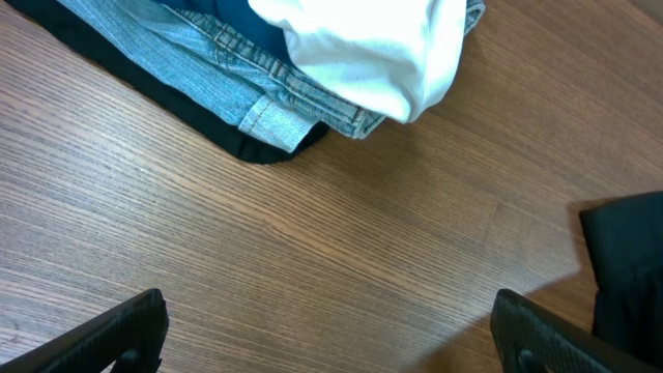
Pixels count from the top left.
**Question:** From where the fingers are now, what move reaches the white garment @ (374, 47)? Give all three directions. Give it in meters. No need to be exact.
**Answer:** Right: 0.02 meters, up: 0.06 meters, forward: 0.06 meters

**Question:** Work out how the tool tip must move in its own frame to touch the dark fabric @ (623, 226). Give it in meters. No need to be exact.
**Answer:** Right: 0.27 meters, down: 0.09 meters, forward: 0.19 meters

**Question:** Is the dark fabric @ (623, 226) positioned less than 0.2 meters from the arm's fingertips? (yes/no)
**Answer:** No

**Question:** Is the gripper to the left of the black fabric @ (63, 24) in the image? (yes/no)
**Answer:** No

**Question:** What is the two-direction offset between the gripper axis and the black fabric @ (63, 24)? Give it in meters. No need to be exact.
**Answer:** Left: 0.16 meters, up: 0.07 meters

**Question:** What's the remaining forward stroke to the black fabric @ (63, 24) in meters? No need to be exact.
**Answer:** 0.14 meters

